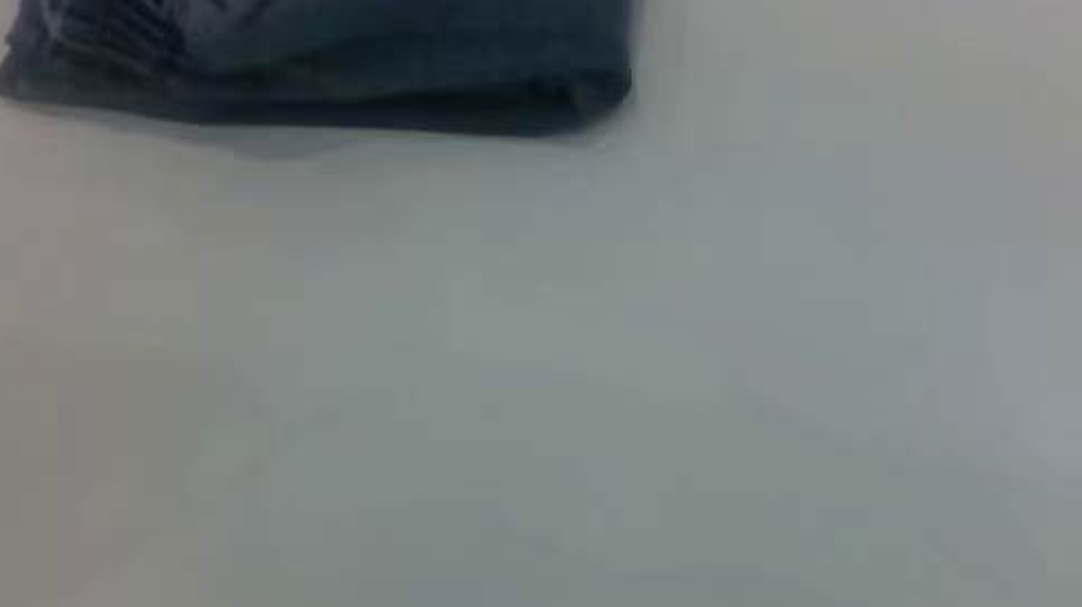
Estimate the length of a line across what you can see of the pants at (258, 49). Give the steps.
True size ≈ 26.2 cm
Edges: (7, 49), (630, 49)
Size in pixels = 630 - 7 = 623 px
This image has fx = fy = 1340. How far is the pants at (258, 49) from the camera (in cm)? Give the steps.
Depth = focal length · true size / size in pixels = 1340 · 26.2 / 623 = 56.4 cm
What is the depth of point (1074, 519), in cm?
43.6
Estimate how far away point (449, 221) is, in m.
0.520
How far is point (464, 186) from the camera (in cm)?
52.8
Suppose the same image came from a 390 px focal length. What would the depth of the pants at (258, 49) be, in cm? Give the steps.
Depth = focal length · true size / size in pixels = 390 · 26.2 / 623 = 16.4 cm
